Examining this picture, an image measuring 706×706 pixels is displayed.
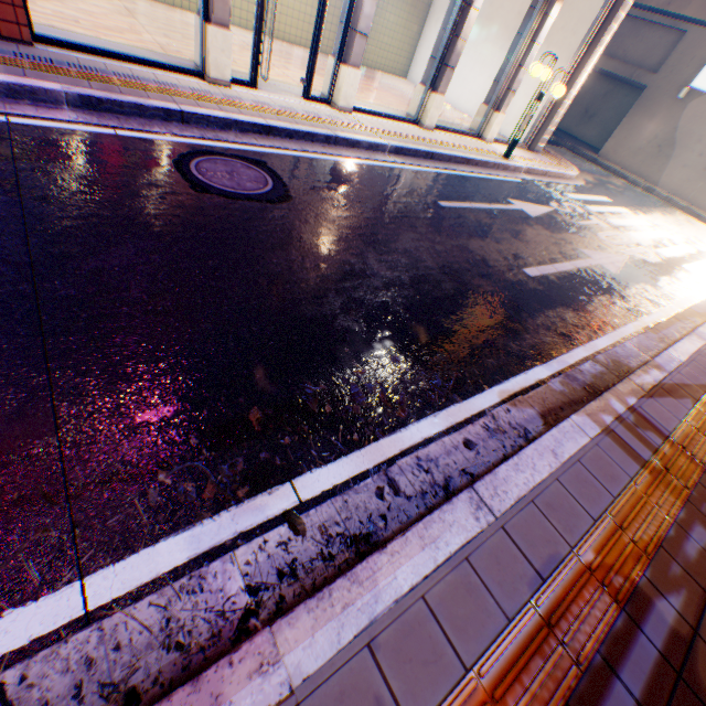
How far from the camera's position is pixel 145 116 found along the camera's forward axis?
5.00m

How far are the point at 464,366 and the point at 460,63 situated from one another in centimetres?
1652

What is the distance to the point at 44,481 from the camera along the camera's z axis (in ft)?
5.74

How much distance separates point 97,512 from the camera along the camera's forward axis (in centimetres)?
173

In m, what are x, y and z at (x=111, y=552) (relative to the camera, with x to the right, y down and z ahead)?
(-1.12, 0.93, 1.64)

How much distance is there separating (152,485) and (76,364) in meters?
0.98

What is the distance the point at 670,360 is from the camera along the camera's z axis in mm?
4430

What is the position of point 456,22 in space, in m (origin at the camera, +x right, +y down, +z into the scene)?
(2.44, -7.82, 8.36)

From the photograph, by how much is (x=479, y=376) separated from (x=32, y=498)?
325cm

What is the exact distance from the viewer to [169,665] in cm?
144

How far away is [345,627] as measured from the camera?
154cm

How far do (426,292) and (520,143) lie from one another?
12719mm

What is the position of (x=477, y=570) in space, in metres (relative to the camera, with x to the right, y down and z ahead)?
(0.66, 1.16, 1.89)

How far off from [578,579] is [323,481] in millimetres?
1562

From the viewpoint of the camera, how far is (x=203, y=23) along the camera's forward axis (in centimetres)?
612

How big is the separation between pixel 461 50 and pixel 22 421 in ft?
37.1

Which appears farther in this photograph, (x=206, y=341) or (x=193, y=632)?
(x=206, y=341)

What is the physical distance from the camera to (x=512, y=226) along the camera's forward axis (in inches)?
273

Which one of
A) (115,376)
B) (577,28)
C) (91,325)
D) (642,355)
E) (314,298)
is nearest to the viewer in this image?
(115,376)

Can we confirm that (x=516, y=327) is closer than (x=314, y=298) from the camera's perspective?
No

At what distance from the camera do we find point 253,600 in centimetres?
167

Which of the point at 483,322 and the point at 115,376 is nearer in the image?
the point at 115,376

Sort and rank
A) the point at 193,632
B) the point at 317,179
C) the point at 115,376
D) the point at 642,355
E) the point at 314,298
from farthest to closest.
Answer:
the point at 317,179, the point at 642,355, the point at 314,298, the point at 115,376, the point at 193,632
